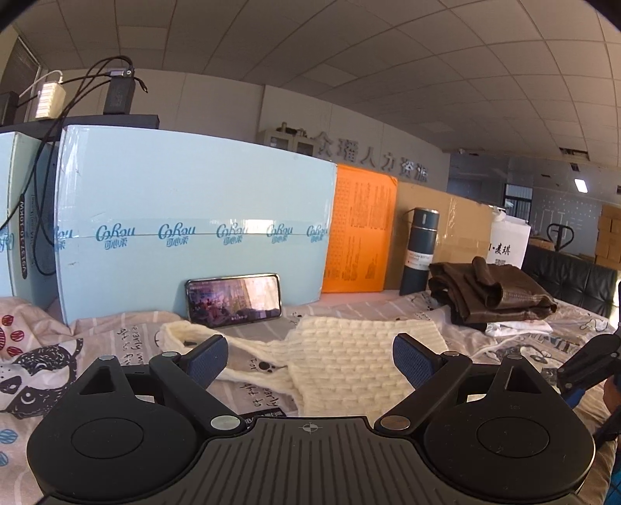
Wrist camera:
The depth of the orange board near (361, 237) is 640 millimeters.
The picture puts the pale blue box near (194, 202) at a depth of 360 millimeters.
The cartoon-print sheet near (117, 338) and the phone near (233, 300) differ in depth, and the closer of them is the cartoon-print sheet.
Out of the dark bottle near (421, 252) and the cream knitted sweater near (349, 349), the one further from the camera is the dark bottle.
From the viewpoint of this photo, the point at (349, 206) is 611 millimeters away.
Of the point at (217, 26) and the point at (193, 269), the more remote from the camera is the point at (217, 26).
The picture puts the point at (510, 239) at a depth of 844 millimeters.
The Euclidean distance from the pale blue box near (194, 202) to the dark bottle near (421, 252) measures 494 millimeters.
